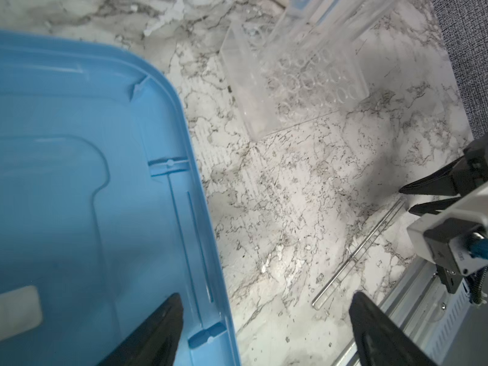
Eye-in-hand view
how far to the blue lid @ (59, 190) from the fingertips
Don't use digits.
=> Twelve centimetres
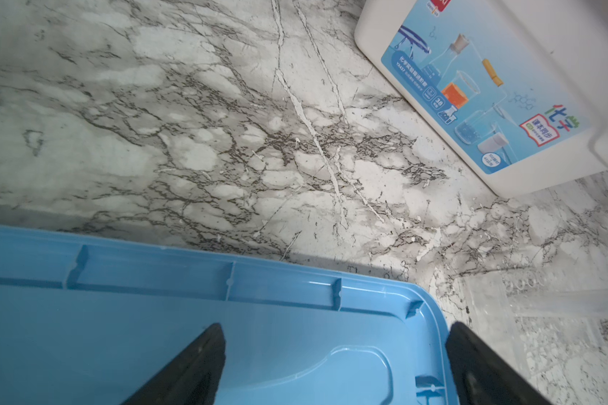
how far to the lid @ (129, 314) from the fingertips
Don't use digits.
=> Eleven centimetres
